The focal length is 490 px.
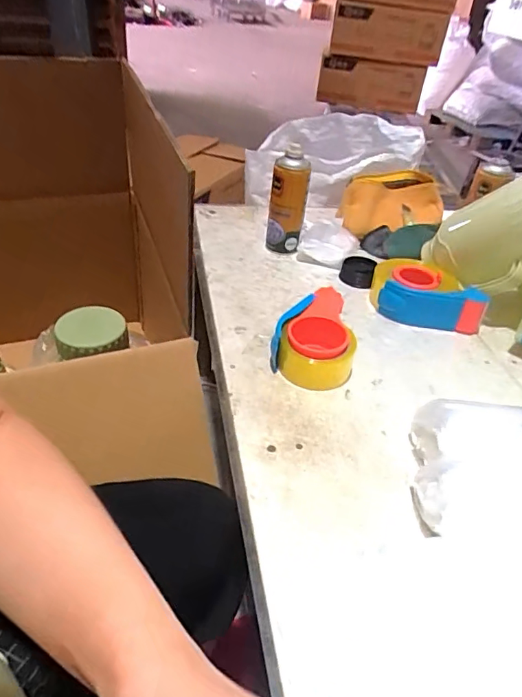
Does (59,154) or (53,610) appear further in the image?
(59,154)

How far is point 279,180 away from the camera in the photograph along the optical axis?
863 mm

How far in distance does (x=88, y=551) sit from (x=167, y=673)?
8.5 centimetres

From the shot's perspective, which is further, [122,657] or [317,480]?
[317,480]

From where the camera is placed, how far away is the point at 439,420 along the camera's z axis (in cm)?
53.4

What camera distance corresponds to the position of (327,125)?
119.8 cm

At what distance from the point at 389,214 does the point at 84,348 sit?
0.661 metres

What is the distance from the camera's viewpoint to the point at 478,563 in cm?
44.3

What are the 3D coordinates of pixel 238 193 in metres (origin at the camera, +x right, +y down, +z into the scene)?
(-0.096, -0.669, 2.136)

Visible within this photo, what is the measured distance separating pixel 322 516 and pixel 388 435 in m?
0.150

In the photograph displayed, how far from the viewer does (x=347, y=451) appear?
1.831ft

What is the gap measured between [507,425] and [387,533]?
18.4 cm

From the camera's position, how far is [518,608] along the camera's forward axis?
42.4cm

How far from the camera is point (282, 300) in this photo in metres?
0.823

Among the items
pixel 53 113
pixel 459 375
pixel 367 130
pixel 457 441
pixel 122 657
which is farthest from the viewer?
pixel 367 130

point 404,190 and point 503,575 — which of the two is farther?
point 404,190

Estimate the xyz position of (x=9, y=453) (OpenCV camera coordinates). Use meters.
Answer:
(-0.161, 0.067, 0.315)

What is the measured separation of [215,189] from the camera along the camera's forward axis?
87.52 inches

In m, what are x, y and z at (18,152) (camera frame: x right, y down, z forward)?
(-0.529, -0.429, 1.080)

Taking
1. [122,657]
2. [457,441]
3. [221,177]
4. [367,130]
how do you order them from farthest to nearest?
[221,177]
[367,130]
[457,441]
[122,657]

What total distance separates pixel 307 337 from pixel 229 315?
0.159 m

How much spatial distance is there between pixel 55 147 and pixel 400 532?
1009 mm

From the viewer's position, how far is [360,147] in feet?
4.090
